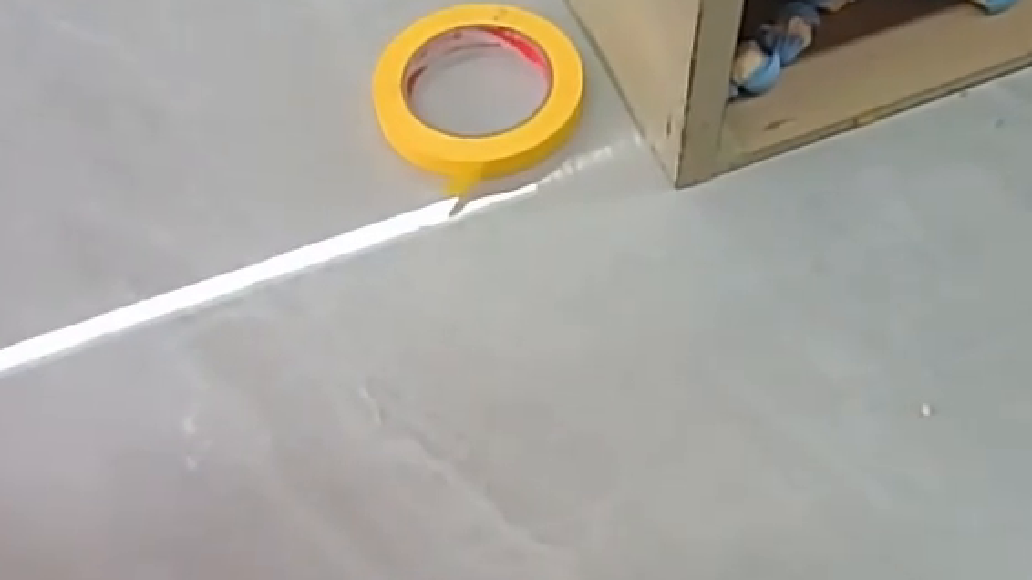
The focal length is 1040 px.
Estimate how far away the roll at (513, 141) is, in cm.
55.8
